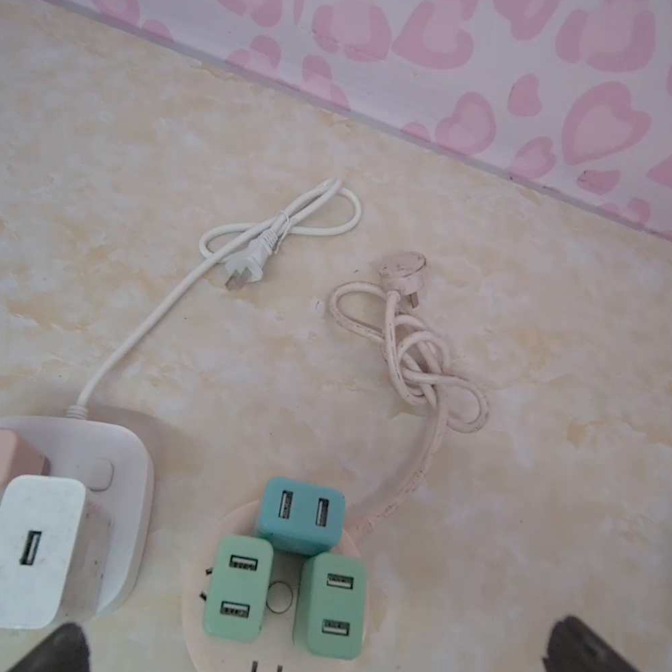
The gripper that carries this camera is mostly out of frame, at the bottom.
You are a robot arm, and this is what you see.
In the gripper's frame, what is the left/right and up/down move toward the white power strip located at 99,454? Left by 12.1 cm and down by 5.8 cm.
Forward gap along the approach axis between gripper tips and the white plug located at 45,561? 8.1 cm.
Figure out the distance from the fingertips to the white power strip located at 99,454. 20.3 cm.
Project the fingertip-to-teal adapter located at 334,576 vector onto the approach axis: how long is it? 8.9 cm.
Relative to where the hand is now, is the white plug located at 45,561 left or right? Left.
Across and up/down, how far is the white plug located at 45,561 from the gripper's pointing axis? Left by 11.4 cm and down by 6.0 cm.
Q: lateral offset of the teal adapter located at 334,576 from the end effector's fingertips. Right by 0.9 cm.
